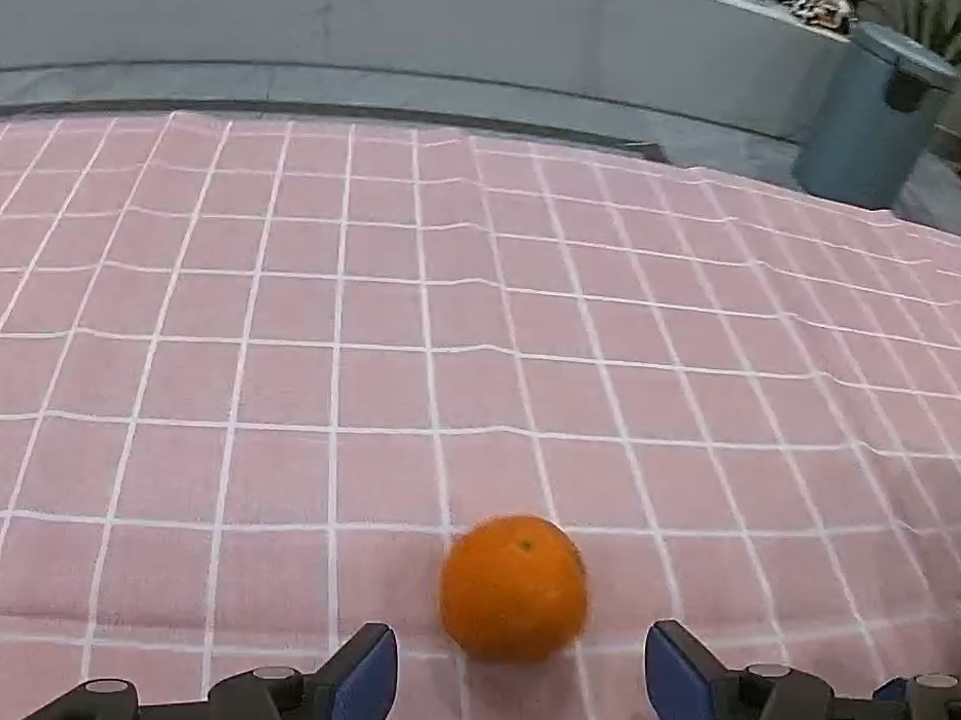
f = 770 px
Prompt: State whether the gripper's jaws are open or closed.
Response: Open

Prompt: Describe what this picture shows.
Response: An orange sits on a pink cloth with a white grid pattern, between the two fingers of a gripper, with a grey-blue bin and a pale wall in the background.

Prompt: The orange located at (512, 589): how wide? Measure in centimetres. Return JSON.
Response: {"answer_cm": 4.5}

